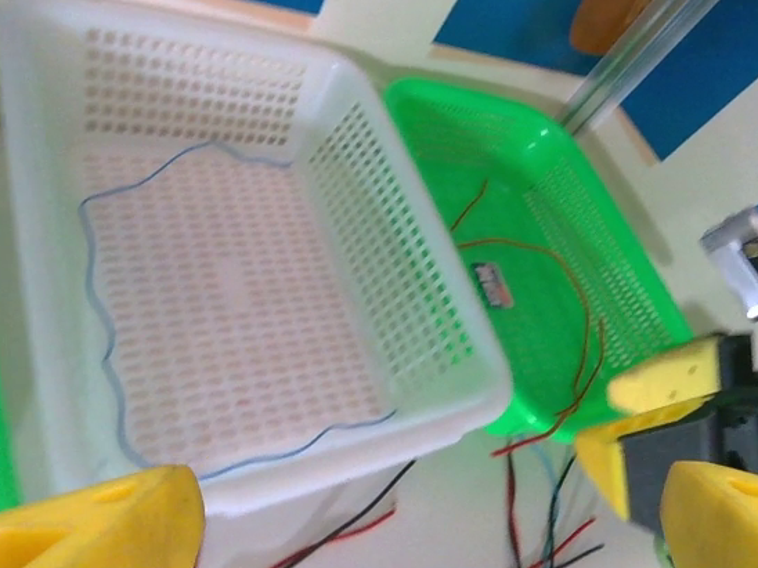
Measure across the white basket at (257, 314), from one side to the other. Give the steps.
Real size ≈ 26.3 cm
Opposite edges: (22, 265), (440, 221)
Size in the image = √((440 − 22)² + (265 − 221)²) = 420 px
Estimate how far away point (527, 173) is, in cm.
66.3
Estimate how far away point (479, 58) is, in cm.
58.1
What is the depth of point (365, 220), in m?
0.461
